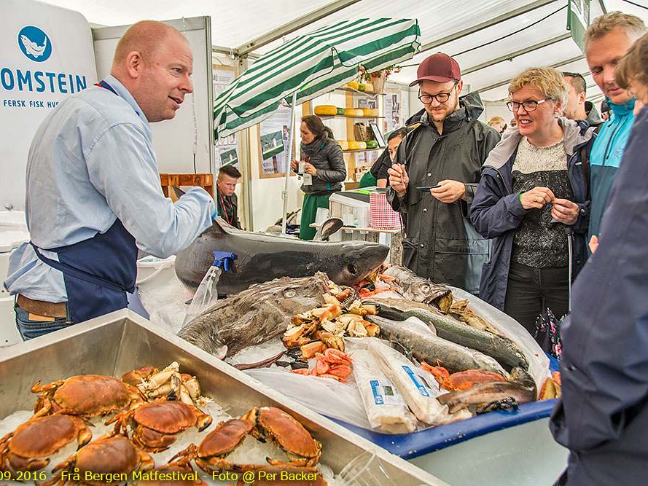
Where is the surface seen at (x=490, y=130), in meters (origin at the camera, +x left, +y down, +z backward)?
(-1.12, -0.75, -3.01)

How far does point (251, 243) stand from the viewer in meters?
2.60

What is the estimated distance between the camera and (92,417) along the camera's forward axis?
99 centimetres

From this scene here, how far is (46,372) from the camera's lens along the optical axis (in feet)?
3.93

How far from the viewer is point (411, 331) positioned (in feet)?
5.57

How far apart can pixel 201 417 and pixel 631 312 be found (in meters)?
0.87

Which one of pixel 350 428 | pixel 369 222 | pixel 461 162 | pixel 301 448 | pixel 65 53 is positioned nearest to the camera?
pixel 301 448

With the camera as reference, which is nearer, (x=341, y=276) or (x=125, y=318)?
(x=125, y=318)

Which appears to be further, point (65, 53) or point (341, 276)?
point (65, 53)

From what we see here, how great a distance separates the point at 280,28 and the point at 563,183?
16.9 feet

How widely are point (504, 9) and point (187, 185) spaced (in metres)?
6.45

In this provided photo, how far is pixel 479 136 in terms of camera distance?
3000mm

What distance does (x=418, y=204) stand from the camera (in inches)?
123

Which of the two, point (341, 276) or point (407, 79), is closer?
point (341, 276)

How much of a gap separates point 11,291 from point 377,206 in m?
3.42

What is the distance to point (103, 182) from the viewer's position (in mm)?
1615

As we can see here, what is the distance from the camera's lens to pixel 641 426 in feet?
2.45

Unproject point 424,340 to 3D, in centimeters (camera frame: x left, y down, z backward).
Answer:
(-36, 35, -163)

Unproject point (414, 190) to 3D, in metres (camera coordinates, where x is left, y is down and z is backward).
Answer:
(-0.63, -0.37, -3.16)

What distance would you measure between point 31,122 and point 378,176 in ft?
9.39

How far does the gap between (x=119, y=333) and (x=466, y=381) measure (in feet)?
3.58

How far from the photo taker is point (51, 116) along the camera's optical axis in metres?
1.72

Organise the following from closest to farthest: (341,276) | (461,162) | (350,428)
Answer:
1. (350,428)
2. (341,276)
3. (461,162)
